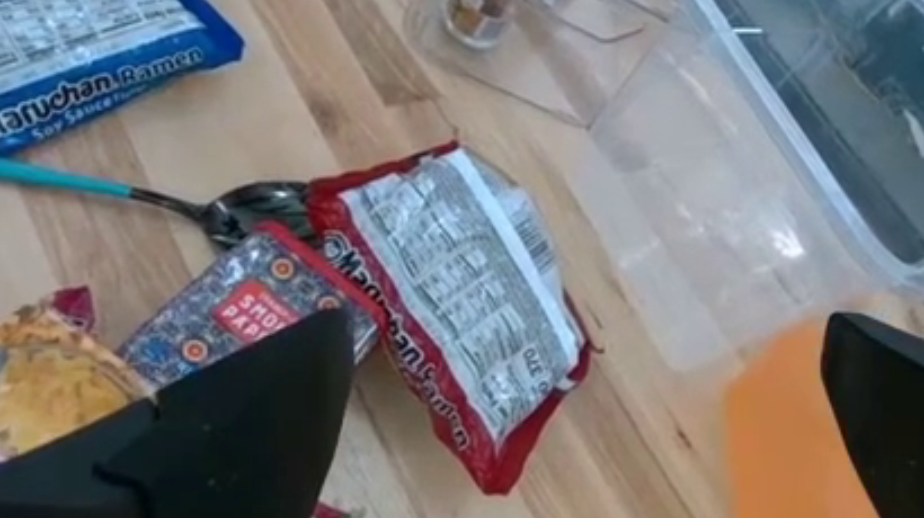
If a sheet slid horizontally across the camera's lens and covered the blue ramen packet @ column 5, row 21 before the red packet @ column 456, row 314, which side did it come in from, left or right?
left

Sorting the blue ramen packet @ column 5, row 21 and the red packet @ column 456, row 314 by pixel x in descending order, which comes first, the blue ramen packet @ column 5, row 21 or the red packet @ column 456, row 314?
the red packet

